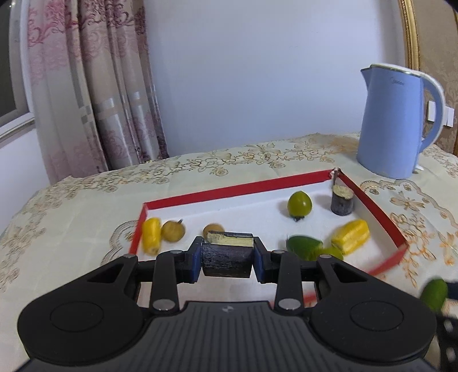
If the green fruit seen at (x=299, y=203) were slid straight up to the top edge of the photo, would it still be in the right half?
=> yes
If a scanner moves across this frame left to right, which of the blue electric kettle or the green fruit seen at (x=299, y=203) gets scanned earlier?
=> the green fruit
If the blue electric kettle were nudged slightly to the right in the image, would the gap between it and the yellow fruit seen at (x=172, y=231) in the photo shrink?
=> no
